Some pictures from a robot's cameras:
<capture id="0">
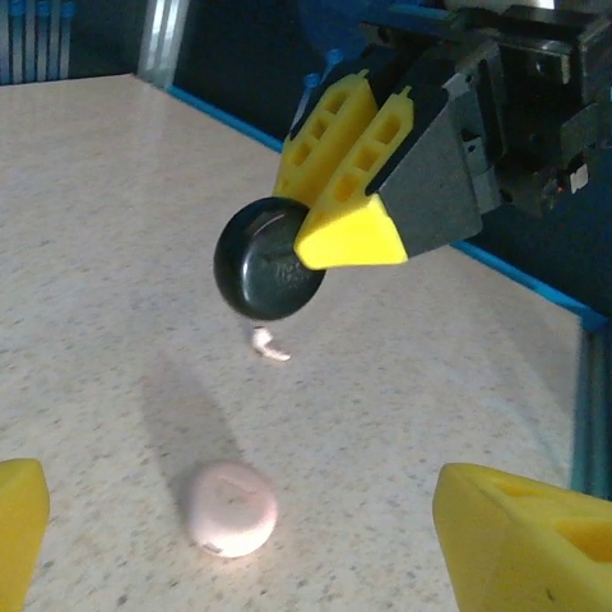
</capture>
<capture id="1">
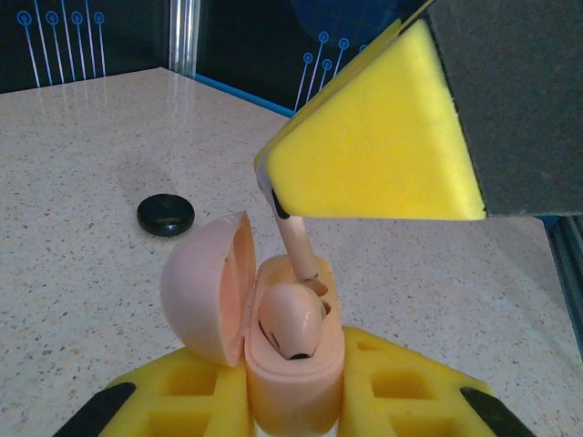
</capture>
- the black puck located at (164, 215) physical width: 4.8 cm
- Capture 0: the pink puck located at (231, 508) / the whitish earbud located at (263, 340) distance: 14.3 cm
